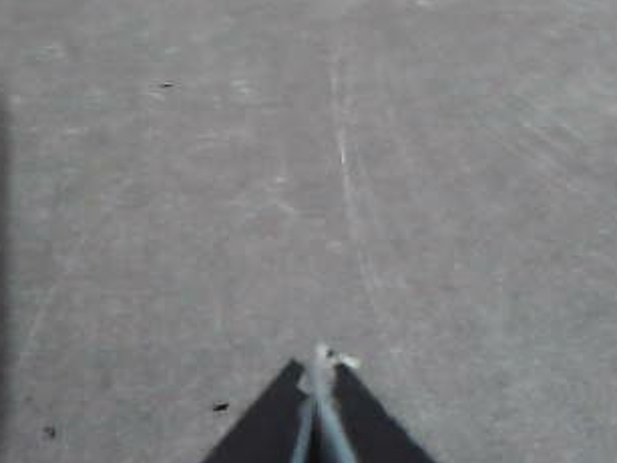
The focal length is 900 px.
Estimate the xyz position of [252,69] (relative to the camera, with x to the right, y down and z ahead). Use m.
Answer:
(-0.033, -0.094, 0.524)

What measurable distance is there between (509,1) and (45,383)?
47.3cm

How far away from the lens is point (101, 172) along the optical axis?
421 millimetres

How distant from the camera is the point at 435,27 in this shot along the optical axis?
1.964 ft

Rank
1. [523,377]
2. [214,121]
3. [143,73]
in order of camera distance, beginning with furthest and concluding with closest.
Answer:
1. [143,73]
2. [214,121]
3. [523,377]

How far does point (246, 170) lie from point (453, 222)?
0.333ft

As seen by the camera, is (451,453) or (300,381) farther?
(451,453)

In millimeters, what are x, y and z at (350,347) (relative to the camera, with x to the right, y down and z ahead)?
(15, 42, 333)

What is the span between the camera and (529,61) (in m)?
0.561

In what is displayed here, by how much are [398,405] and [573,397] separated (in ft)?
0.204

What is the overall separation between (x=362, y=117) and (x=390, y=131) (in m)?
0.020

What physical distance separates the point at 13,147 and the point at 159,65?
0.117 metres

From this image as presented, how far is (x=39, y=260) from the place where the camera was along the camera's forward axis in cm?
36.3

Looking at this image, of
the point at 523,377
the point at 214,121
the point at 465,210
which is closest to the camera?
the point at 523,377

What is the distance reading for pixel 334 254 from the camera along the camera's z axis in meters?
0.379

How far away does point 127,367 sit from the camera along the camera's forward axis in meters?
0.316

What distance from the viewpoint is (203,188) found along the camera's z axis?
1.361 feet

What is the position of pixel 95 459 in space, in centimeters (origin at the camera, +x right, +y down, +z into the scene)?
(-6.5, 7.0, 28.3)

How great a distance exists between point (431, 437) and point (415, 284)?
8.1cm

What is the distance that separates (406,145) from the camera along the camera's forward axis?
461 mm

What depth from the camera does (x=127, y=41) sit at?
0.546 metres

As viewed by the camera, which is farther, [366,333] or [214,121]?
[214,121]
